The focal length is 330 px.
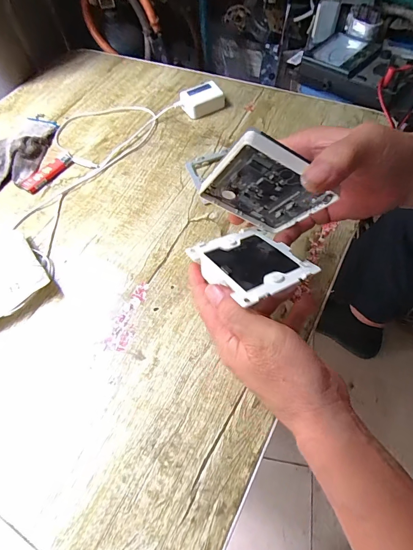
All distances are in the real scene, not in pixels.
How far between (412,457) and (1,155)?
94.8 centimetres

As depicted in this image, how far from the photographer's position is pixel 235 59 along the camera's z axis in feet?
2.650

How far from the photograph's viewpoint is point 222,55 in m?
0.781

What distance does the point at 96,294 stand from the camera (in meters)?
0.386

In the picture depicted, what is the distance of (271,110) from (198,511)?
54.5cm

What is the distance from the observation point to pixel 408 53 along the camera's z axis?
0.613 meters

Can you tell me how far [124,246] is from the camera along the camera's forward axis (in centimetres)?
41.5

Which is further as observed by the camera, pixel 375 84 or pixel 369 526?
pixel 375 84

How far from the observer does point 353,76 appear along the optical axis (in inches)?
20.28

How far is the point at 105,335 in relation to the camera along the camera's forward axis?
358mm

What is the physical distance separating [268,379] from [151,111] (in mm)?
500

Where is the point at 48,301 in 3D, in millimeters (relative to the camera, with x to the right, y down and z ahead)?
(-186, 32, 387)

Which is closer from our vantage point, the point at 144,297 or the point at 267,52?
the point at 144,297

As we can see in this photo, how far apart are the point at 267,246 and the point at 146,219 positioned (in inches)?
7.95

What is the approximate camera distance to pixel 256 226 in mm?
316

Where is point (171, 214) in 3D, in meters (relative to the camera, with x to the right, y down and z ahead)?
(-0.047, -0.081, 0.437)

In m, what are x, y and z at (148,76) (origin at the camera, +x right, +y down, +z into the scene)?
(-0.112, -0.380, 0.626)

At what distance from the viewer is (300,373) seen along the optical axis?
0.221 m

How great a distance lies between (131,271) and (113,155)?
0.722ft

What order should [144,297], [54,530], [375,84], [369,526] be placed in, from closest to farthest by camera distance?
[369,526], [54,530], [144,297], [375,84]

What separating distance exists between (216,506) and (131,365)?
147 millimetres

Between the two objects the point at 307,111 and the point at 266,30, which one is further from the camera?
the point at 266,30

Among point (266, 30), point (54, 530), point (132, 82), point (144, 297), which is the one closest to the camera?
point (54, 530)
